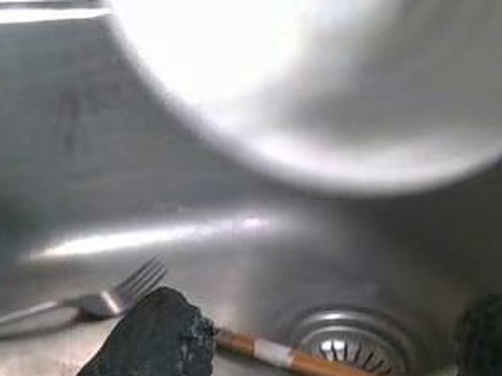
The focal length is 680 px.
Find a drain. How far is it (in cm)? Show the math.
Position in the image: (360, 339)
Opposite edges: (301, 321), (415, 356)
Span in the image = √((415 - 301)² + (356 - 321)²) = 119 px
True span ≈ 8.5 cm
Depth = focal length · true span / span in the image = 680 · 8.5 / 119 = 48.6 cm
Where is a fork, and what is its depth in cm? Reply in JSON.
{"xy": [113, 301], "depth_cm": 47.1}
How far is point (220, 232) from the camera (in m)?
0.540
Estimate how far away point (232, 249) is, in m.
0.534
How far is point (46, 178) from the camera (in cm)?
46.2
